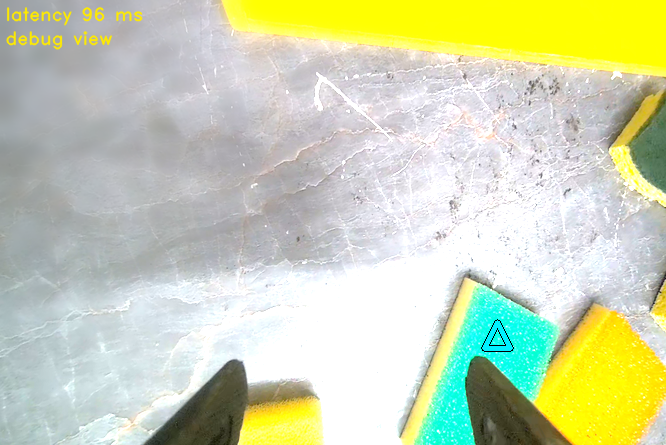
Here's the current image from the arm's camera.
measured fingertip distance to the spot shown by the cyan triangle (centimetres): 14.2
